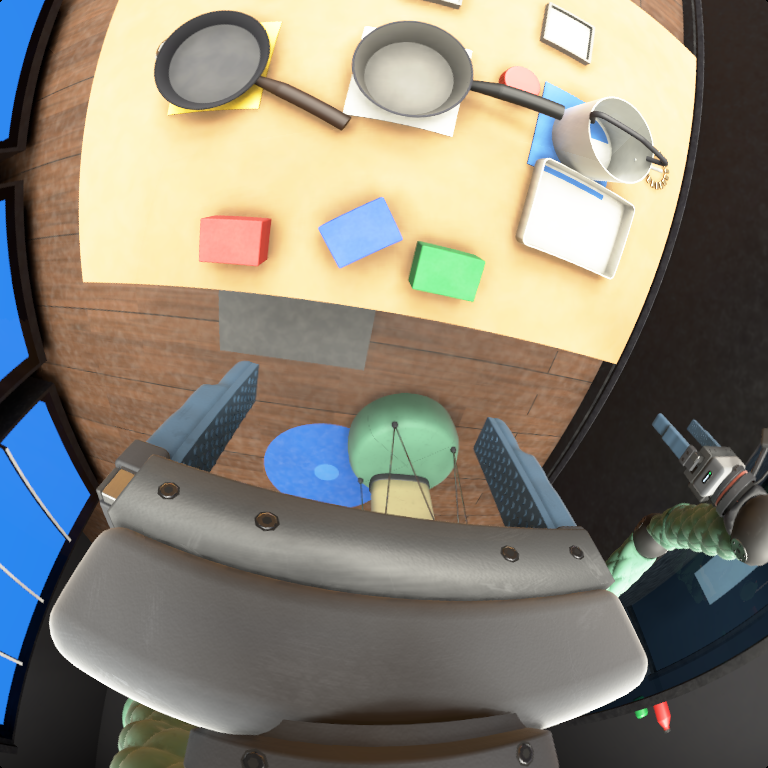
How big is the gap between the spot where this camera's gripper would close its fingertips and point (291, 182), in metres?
0.353

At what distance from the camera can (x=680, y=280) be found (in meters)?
0.970

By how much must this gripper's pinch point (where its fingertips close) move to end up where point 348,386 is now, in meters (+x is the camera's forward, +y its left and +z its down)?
(1.320, 0.155, -0.001)

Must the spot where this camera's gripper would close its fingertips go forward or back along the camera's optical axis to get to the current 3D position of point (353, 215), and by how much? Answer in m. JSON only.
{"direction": "forward", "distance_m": 0.190}

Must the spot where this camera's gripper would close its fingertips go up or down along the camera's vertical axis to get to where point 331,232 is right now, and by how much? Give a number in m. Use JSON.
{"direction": "up", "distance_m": 0.190}

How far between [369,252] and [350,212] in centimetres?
5.4

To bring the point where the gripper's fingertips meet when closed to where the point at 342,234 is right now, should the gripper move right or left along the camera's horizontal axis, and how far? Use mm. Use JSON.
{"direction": "left", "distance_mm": 43}

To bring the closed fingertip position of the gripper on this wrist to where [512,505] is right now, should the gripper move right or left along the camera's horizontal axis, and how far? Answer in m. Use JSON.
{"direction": "right", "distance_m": 0.054}

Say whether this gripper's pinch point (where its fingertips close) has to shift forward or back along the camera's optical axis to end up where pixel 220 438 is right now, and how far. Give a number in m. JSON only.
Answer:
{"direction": "back", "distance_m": 0.046}

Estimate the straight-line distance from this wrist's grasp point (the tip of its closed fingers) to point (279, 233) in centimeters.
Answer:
34.2

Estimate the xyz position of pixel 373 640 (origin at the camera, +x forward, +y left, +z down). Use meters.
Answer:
(0.038, 0.002, 0.038)

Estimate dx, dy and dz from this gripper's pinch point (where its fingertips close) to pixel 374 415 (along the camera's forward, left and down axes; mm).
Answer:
(1253, 36, 124)

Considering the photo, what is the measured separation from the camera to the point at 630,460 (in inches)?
47.42

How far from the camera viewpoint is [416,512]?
1318mm

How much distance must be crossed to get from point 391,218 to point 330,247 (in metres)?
0.080

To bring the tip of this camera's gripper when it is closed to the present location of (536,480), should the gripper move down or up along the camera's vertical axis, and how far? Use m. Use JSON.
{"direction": "down", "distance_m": 0.025}

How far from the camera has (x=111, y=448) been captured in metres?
1.637

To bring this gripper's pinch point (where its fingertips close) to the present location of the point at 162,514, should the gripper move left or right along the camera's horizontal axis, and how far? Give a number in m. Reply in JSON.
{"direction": "left", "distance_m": 0.035}

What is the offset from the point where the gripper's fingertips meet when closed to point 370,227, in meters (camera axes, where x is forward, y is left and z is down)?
(0.199, 0.010, -0.195)

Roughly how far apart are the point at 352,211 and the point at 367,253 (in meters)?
0.054
